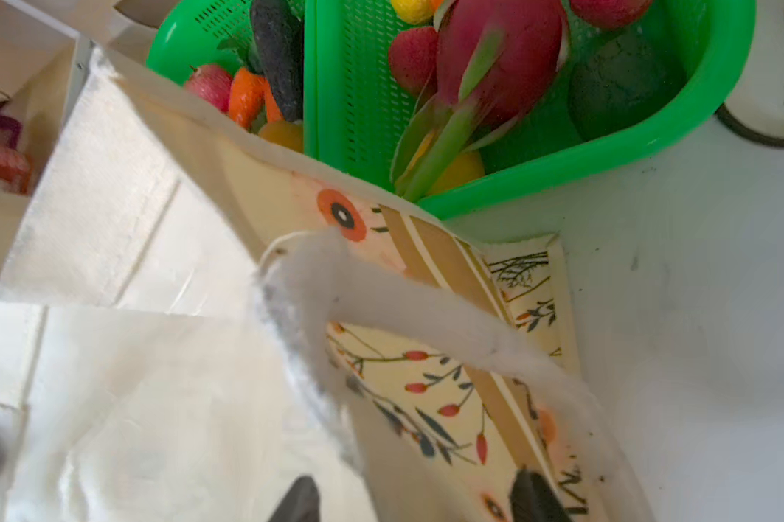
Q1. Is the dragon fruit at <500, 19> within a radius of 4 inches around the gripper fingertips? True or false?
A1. false

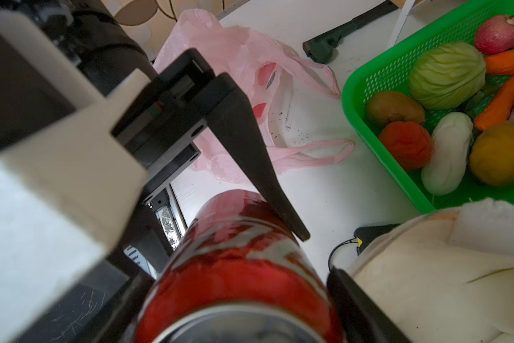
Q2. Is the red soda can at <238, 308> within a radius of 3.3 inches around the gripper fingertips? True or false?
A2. true

